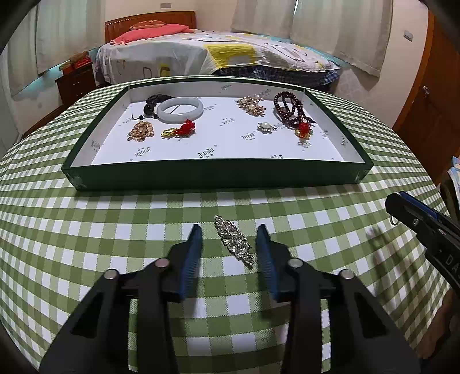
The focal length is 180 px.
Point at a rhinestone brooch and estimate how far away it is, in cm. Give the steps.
Pixel: (234, 241)
Edge pixels: (226, 248), (243, 235)
Apparent size = √((243 - 226)² + (248 - 235)²) = 21 px
Real size ≈ 1.6 cm
Depth = focal length · real size / apparent size = 180 · 1.6 / 21 = 13.7 cm
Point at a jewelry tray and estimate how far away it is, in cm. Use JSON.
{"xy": [218, 174], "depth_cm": 14.0}
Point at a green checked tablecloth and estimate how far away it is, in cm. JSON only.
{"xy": [86, 230], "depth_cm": 11.4}
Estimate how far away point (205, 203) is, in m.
0.146
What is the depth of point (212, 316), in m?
0.091
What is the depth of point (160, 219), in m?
0.133
